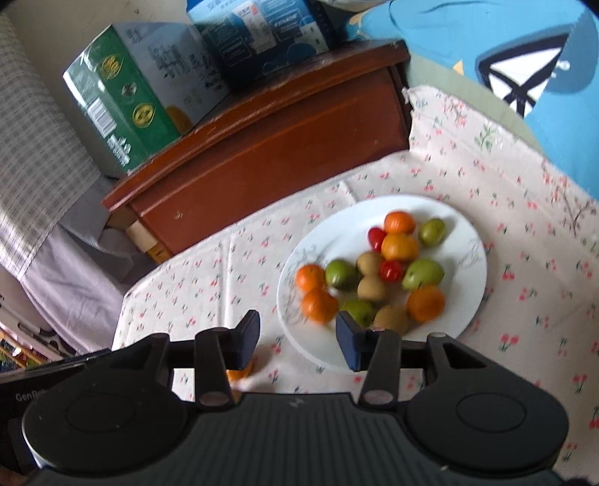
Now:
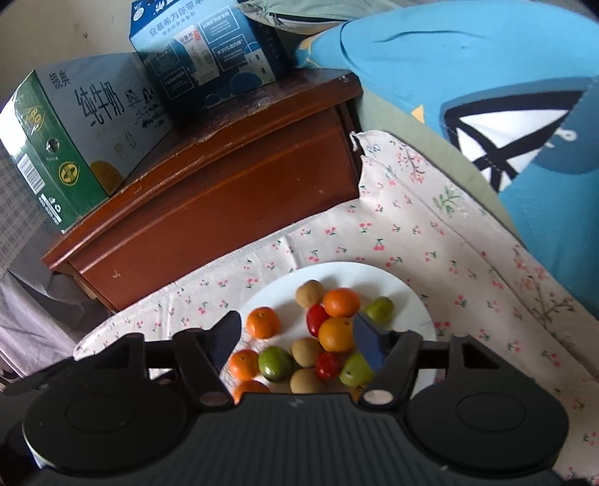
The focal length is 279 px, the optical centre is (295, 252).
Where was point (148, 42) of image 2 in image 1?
[206, 15]
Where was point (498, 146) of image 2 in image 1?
[519, 84]
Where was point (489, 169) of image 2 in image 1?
[515, 101]
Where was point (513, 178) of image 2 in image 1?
[533, 105]
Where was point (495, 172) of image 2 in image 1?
[520, 104]
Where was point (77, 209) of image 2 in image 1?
[147, 150]
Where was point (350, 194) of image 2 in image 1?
[401, 146]
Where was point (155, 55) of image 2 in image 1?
[214, 27]
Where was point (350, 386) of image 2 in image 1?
[412, 289]
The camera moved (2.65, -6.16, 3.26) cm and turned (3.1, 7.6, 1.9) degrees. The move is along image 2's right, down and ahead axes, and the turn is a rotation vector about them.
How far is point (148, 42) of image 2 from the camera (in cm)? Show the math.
Match in image 1: (206, 15)
Lens distortion: too large to triangulate
Depth by eye ≈ 35.7 cm
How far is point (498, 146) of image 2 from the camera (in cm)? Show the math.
Match in image 1: (519, 84)
Lens distortion: too large to triangulate
Depth by eye ≈ 12.0 cm
